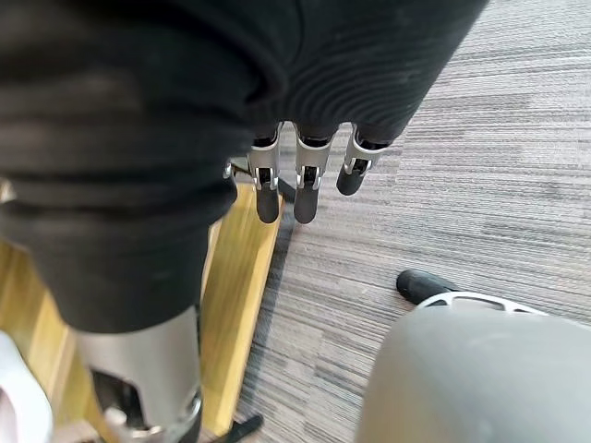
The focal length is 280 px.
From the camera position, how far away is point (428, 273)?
52.6 cm

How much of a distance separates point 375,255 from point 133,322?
0.577 meters

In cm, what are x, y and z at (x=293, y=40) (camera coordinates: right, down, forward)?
(0.1, -3.2, 4.7)

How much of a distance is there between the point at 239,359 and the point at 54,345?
1.146 feet

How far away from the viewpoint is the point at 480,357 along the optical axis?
0.166m

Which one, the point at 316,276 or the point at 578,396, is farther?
the point at 316,276

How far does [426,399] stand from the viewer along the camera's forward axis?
15.3 centimetres

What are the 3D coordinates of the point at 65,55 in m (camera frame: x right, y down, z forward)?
(-0.026, -0.020, 0.032)

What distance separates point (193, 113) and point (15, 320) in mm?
535

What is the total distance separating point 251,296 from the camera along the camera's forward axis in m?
0.605

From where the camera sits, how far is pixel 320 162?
137 mm

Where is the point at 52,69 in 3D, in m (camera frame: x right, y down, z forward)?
(-0.027, -0.019, 0.032)

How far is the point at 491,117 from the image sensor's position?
0.520 meters

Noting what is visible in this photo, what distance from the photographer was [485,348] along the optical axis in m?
0.174

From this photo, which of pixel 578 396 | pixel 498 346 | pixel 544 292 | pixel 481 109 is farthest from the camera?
pixel 481 109

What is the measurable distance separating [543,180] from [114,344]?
630mm

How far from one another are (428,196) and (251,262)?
388 mm

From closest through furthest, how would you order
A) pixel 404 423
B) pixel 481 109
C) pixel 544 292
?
pixel 404 423 → pixel 544 292 → pixel 481 109

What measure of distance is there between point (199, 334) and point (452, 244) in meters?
0.557

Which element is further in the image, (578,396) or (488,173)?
(488,173)

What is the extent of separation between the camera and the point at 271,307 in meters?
0.693

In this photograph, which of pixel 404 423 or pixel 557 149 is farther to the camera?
pixel 557 149

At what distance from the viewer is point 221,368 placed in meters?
0.595
